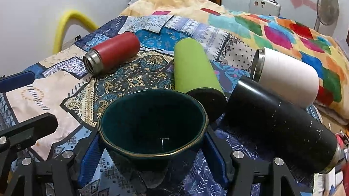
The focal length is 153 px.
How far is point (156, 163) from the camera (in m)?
0.07
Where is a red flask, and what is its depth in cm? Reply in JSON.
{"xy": [115, 51], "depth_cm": 29.3}
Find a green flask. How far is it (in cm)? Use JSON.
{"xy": [193, 68], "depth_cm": 19.7}
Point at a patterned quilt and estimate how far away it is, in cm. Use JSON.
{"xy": [40, 95], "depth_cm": 25.5}
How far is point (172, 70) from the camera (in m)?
0.29
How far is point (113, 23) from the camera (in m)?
0.72
